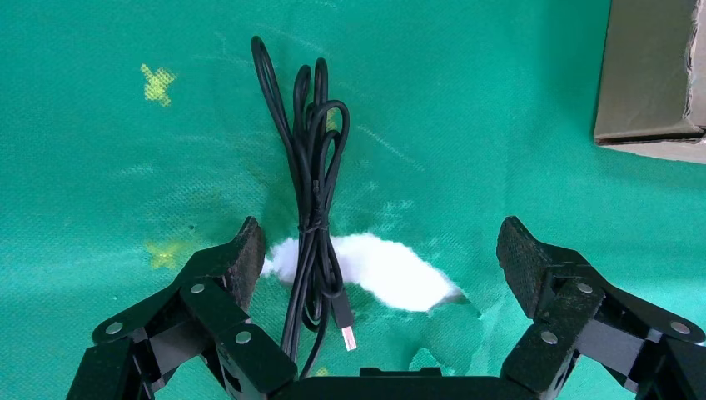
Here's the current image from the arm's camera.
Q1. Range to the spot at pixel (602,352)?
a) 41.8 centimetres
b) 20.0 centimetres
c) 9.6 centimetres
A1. c)

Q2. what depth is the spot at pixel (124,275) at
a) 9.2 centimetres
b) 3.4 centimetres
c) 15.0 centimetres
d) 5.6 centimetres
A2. c)

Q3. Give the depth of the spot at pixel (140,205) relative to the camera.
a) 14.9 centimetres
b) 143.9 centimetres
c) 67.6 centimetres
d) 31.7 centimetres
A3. a)

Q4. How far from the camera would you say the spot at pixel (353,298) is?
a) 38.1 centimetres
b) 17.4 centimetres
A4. b)

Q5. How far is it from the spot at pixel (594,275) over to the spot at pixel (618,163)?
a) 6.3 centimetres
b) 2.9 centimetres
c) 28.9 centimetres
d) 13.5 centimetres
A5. d)

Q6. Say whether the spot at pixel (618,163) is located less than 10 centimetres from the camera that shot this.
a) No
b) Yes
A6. a)

